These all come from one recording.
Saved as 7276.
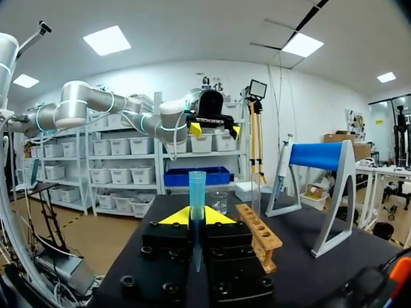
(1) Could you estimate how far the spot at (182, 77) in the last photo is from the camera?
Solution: About 251 centimeters.
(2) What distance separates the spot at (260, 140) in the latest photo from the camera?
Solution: About 222 centimeters.
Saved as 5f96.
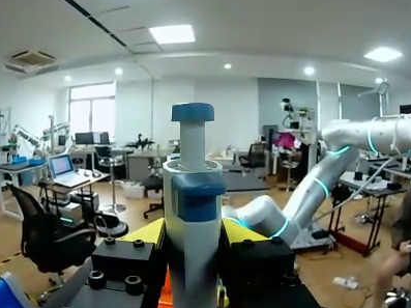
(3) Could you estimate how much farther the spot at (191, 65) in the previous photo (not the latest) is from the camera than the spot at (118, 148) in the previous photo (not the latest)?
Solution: About 53 centimeters.
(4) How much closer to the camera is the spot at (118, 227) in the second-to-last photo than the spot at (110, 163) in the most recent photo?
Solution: 128 centimeters.
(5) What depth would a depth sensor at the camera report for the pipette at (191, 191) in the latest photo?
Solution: About 9 centimeters.
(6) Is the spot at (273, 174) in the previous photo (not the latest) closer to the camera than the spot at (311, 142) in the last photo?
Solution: Nope.
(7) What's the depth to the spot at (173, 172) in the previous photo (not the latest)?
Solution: About 232 centimeters.
